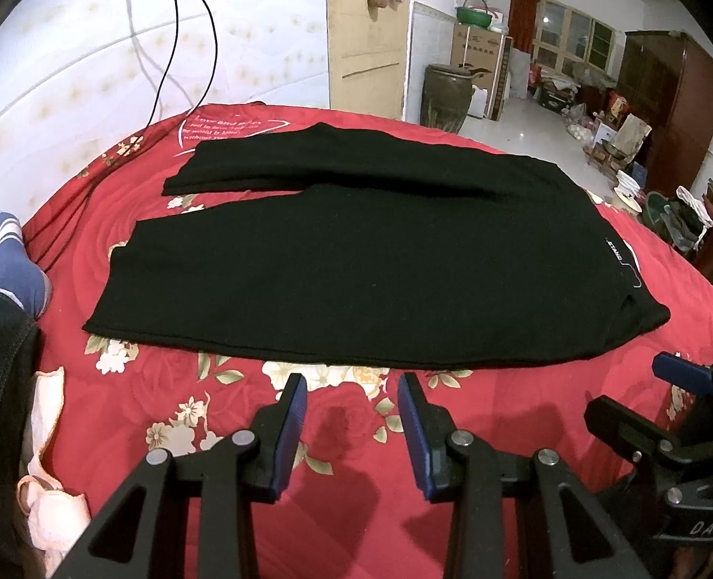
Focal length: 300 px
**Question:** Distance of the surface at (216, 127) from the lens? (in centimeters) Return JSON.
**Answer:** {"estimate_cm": 42.8}

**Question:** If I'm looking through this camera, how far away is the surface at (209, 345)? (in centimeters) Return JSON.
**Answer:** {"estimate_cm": 18.9}

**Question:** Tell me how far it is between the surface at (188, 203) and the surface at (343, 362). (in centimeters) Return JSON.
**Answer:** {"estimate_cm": 26.1}

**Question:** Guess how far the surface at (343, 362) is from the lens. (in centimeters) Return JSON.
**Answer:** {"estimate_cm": 18.8}

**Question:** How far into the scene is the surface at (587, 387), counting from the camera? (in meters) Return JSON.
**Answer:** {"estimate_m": 0.172}

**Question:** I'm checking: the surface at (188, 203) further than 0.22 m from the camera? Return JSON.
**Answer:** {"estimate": true}

